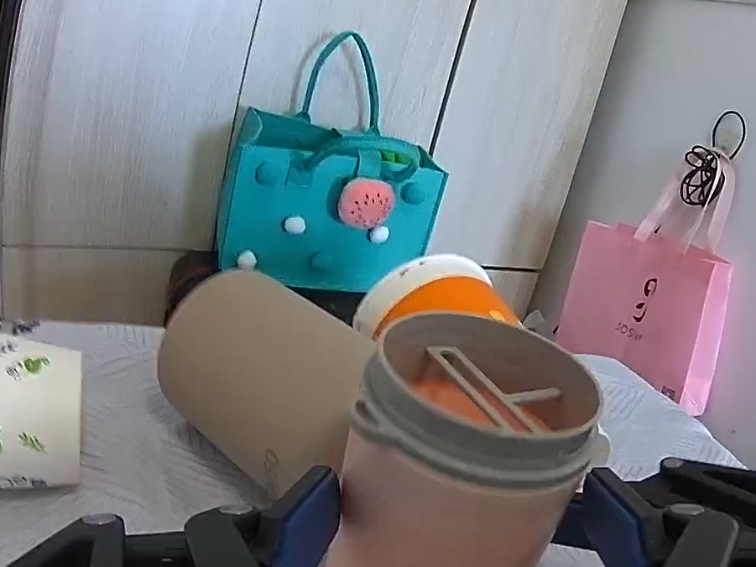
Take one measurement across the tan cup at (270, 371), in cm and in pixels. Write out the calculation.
True size ≈ 7.1 cm
Edges: (209, 442), (324, 311)
Apparent size = √((324 - 209)² + (442 - 311)²) = 174 px
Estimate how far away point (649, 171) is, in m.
1.098
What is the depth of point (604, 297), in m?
1.061
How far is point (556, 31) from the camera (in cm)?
105.3
